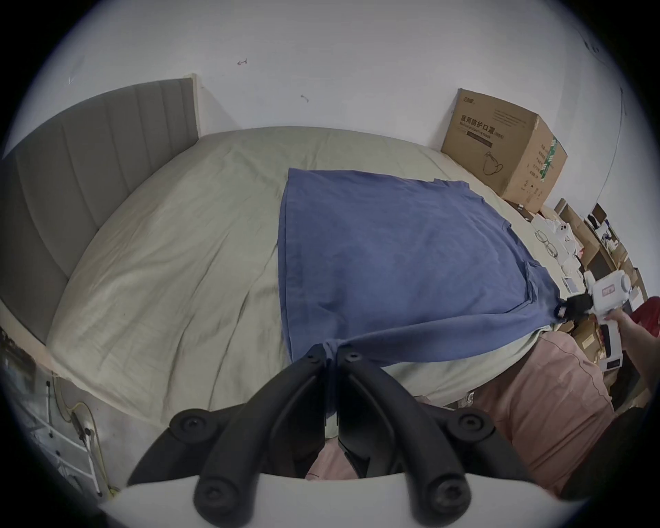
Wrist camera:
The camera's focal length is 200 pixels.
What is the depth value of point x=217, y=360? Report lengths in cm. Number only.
15.9
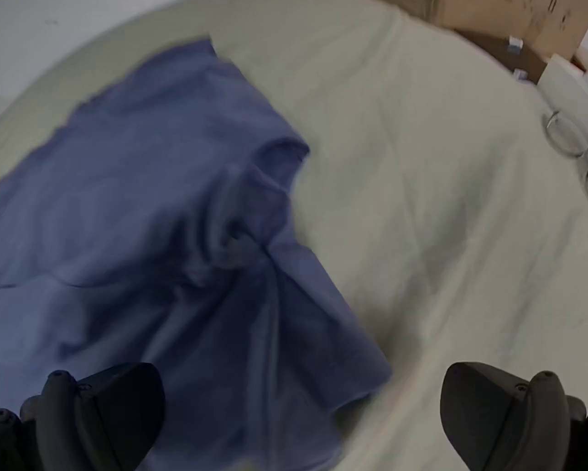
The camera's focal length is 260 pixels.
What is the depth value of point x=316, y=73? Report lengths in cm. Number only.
20.9
